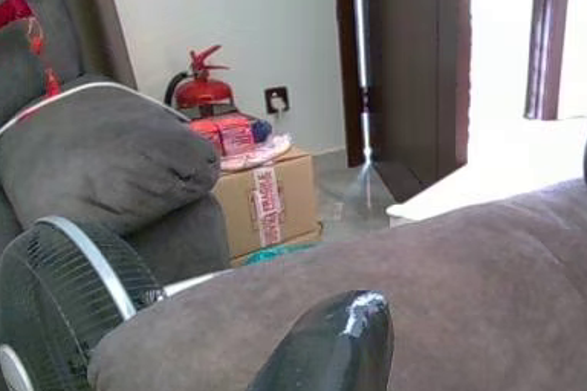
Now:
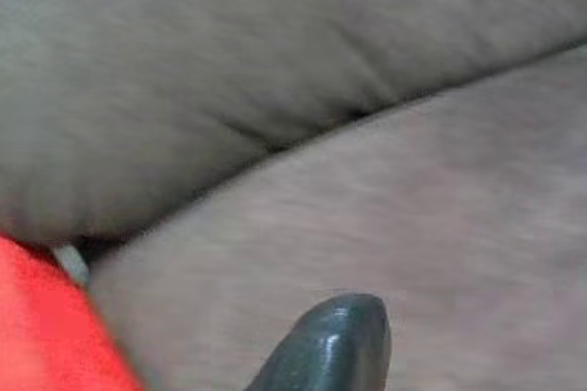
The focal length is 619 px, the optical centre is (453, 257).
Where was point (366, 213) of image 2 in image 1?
out of view
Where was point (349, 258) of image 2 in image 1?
out of view
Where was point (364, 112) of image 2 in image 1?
out of view
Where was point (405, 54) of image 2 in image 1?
out of view
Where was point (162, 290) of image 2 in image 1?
out of view
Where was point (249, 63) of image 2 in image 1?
out of view
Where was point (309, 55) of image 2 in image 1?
out of view
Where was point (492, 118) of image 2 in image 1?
out of view
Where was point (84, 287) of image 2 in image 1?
out of view
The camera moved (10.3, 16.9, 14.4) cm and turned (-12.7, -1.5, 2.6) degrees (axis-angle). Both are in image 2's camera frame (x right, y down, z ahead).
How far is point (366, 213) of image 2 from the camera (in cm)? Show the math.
Match in image 1: out of view, so can't triangulate
Depth ~ 34.0 cm
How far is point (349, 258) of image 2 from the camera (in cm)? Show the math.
Match in image 1: out of view, so can't triangulate
Depth ~ 31.4 cm
